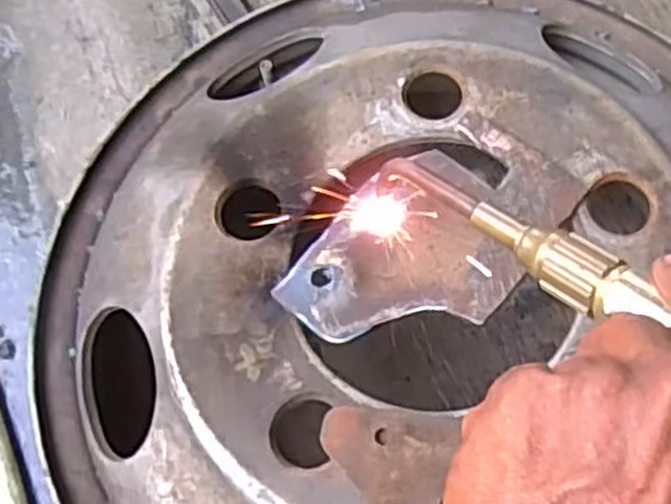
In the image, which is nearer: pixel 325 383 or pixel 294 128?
pixel 325 383

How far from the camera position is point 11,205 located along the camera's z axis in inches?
28.12

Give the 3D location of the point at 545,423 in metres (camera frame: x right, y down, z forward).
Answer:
(0.054, 0.043, 0.202)

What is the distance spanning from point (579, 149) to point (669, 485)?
0.894ft

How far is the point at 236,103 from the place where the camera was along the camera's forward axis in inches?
18.76

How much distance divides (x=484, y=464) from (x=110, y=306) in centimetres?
29.0

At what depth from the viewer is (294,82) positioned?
0.469 metres

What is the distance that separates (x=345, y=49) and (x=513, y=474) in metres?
0.333

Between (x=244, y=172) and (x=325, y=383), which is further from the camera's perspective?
(x=244, y=172)

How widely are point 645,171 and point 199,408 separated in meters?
0.259

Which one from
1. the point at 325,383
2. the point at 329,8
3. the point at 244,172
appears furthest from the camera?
the point at 329,8

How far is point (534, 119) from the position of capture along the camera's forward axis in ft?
1.439

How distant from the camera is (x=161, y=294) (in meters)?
0.431

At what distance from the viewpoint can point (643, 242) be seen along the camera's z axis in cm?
40.1

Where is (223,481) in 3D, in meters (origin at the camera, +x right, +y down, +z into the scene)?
(-0.050, 0.106, 0.393)

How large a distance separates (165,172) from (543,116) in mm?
214

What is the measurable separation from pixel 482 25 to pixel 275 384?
246 millimetres

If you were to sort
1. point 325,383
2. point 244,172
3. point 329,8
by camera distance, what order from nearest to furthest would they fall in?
point 325,383, point 244,172, point 329,8

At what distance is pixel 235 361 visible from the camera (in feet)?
1.340

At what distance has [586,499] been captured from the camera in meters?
0.189

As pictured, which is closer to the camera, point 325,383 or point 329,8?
point 325,383

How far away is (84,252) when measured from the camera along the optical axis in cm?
48.8

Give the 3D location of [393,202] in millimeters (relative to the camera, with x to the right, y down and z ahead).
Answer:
(32, -26, 419)
